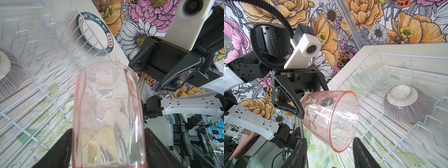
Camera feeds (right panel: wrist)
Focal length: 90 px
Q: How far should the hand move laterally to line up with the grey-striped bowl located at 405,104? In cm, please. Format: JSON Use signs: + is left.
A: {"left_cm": -19.9}
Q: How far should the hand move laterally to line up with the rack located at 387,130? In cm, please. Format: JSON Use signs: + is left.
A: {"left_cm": -18.4}
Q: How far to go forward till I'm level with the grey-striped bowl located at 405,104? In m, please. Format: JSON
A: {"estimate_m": 0.135}
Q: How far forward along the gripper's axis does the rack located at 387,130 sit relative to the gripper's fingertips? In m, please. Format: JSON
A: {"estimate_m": 0.145}
